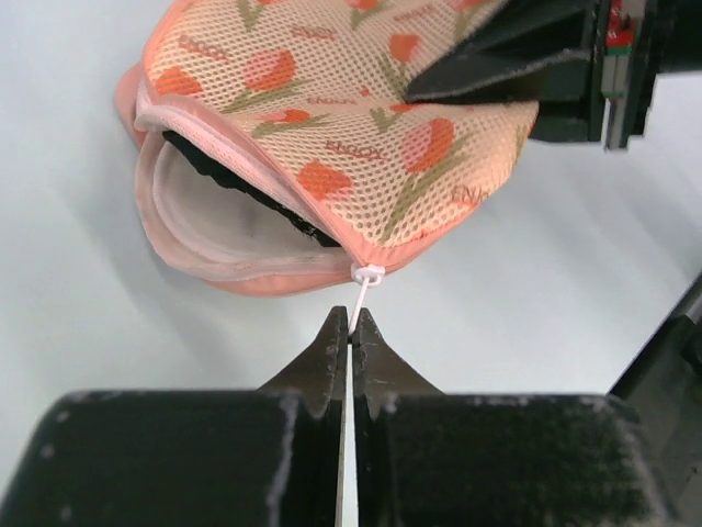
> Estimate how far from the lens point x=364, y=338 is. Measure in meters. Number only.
0.110
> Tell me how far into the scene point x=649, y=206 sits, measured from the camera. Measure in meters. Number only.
0.365
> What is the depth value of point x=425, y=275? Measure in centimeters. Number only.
25.8
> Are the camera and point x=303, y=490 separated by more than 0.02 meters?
Yep.
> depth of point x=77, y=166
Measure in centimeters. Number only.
21.2
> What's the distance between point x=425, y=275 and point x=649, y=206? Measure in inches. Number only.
9.6
